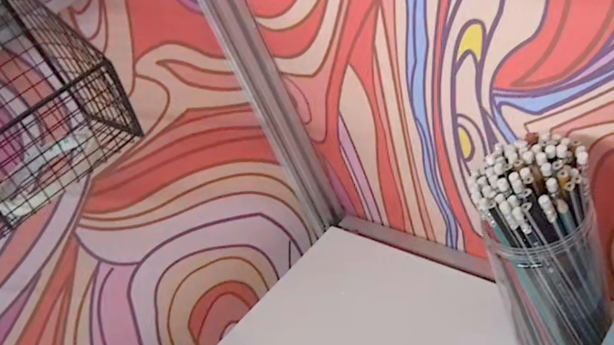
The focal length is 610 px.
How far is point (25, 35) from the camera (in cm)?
53.5
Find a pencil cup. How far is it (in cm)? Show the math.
Position in the image: (547, 277)
Opposite edges: (508, 313), (604, 293)
Span in pixels = sqrt((604 - 508)^2 + (313 - 293)^2) = 98 px
Actual span: about 7.6 cm
Depth = focal length * actual span / span in pixels = 610 * 7.6 / 98 = 47.3 cm
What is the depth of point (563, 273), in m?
0.457
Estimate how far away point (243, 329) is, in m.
0.720
